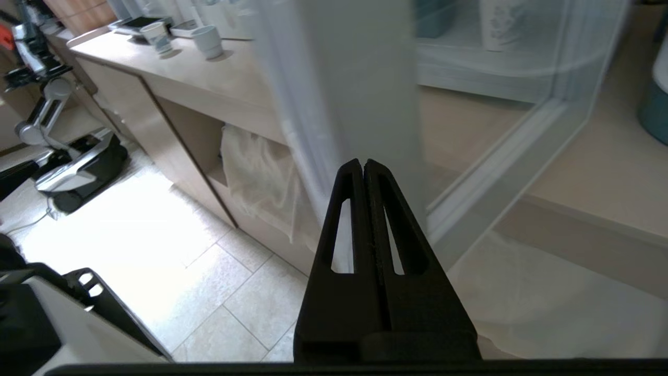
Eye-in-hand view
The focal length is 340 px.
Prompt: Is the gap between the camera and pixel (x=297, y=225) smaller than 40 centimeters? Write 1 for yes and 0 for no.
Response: 0

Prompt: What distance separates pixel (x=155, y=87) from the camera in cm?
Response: 112.6 centimeters.

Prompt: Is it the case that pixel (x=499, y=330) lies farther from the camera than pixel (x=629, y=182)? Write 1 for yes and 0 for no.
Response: 1

